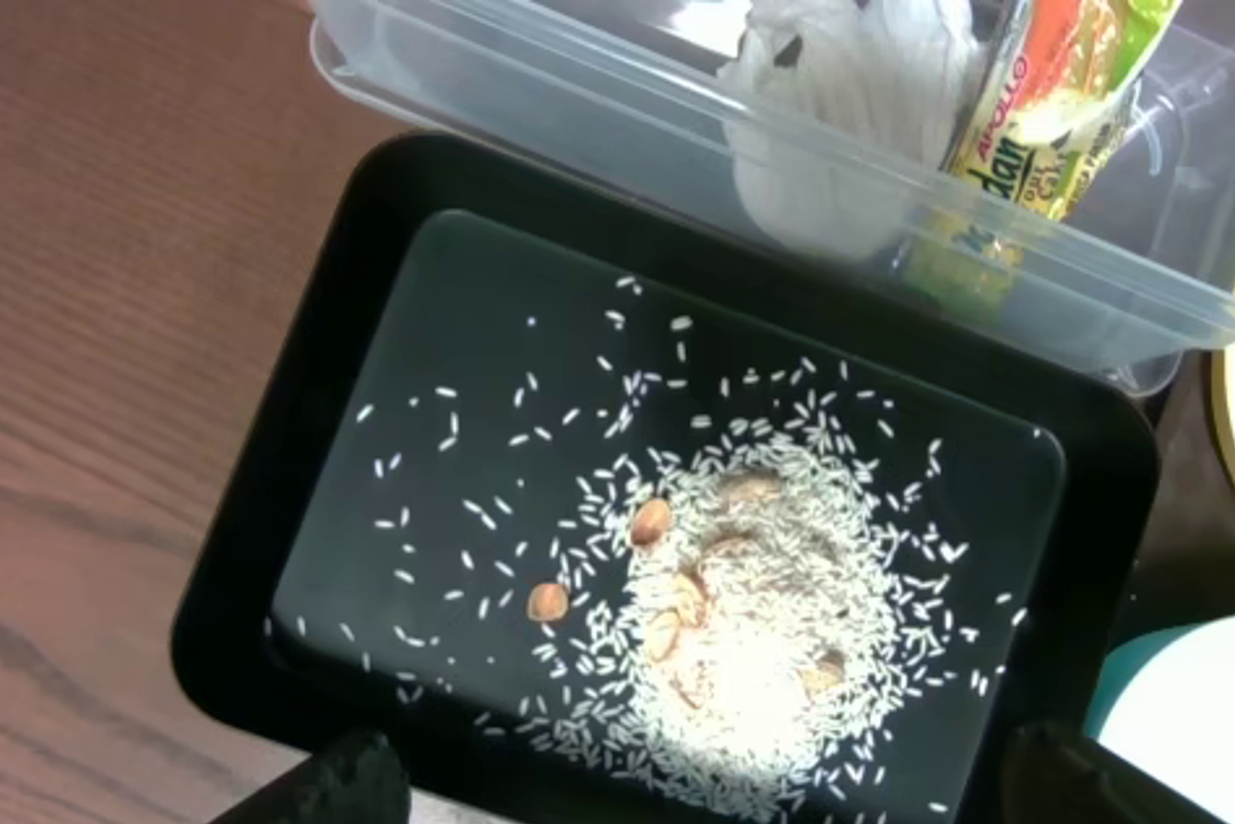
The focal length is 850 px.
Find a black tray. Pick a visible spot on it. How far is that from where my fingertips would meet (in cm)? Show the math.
Where the fingertips would meet: at (688, 771), depth ≈ 9.5 cm
Black tray: at (472, 246), depth ≈ 29.2 cm
Forward = object depth - fingertip depth = 29.2 - 9.5 = 19.7 cm
Right of the fingertips ≈ -7.6 cm
Down from the fingertips ≈ -11.1 cm
Distance = sqrt(forward^2 + right^2 + down^2) = sqrt(19.7^2 + (-7.6)^2 + (-11.1)^2) = 23.9 cm
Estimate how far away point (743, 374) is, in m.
0.299
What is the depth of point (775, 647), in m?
0.283
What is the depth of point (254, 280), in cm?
28.8
